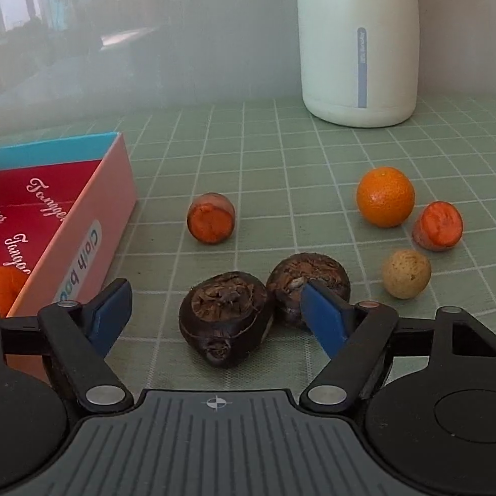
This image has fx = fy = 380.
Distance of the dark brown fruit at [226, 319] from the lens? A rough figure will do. 157 mm
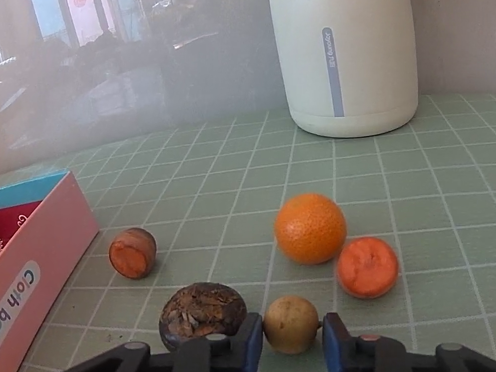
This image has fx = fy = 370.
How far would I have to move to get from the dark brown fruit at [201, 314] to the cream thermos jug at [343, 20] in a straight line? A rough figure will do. 239 mm
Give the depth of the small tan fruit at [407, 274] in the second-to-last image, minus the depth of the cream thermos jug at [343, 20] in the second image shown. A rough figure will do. -91 mm
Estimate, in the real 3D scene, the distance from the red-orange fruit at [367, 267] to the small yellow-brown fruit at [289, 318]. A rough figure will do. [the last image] 59 mm
